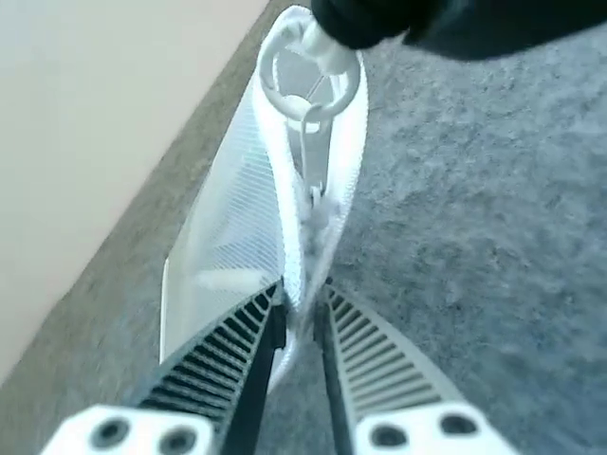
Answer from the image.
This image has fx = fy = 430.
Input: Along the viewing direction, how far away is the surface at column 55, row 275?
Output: 0.462 meters
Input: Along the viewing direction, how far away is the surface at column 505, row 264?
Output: 0.180 meters
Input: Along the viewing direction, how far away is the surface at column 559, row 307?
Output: 0.161 meters
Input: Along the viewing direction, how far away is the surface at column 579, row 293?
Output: 0.159 meters
